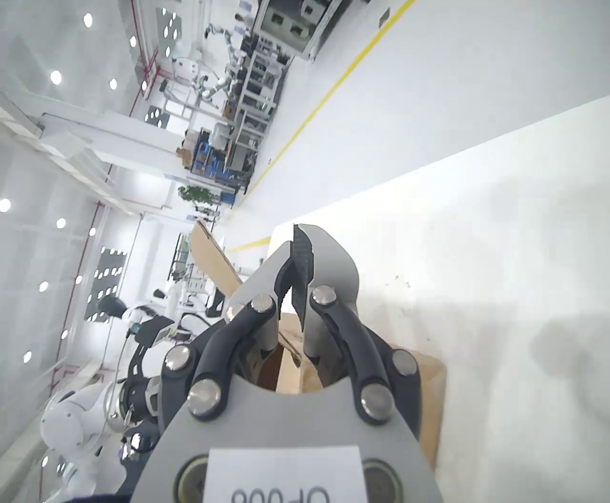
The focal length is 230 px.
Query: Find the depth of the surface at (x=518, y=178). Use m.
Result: That's 0.182m.
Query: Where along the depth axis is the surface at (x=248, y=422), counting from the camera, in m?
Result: Around 0.054m.
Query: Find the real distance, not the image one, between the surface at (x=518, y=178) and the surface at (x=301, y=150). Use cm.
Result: About 268.4cm.
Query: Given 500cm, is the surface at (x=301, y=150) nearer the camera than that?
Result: yes
